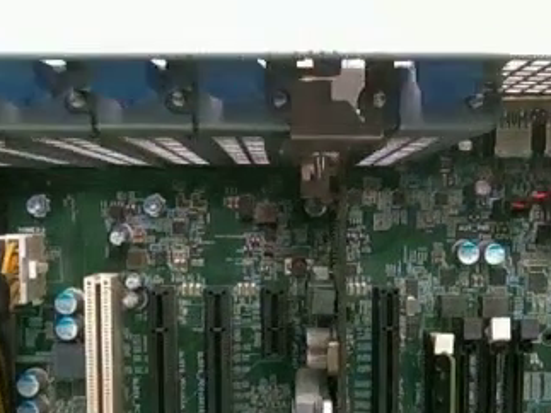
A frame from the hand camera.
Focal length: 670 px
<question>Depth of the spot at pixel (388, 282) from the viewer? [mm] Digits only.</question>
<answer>247</answer>
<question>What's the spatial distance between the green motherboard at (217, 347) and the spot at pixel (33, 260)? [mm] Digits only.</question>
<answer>71</answer>
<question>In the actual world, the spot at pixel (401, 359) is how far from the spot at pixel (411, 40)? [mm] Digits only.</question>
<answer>170</answer>
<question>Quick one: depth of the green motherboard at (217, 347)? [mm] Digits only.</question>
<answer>246</answer>
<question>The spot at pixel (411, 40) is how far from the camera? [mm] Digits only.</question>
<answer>98</answer>
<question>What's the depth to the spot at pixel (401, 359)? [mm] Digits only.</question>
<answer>245</answer>
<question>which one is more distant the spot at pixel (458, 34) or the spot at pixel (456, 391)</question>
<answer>spot at pixel (456, 391)</answer>
